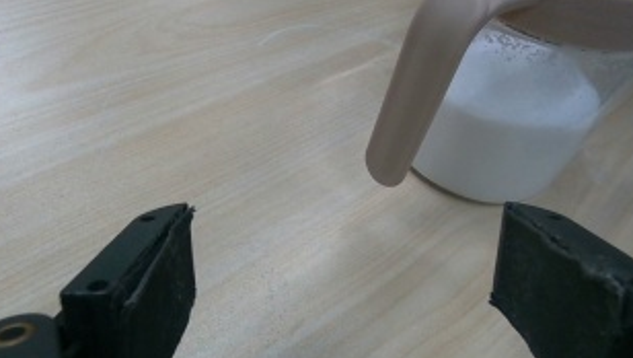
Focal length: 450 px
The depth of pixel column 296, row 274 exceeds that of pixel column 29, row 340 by 98 millimetres.
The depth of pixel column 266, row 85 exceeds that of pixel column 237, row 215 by 54 millimetres.
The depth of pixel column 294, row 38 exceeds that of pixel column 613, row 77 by 111 millimetres.
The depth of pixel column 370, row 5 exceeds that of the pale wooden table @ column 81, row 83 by 84 millimetres.
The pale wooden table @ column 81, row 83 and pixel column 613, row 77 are 219 millimetres apart.
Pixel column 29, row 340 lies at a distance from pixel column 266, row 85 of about 181 millimetres.
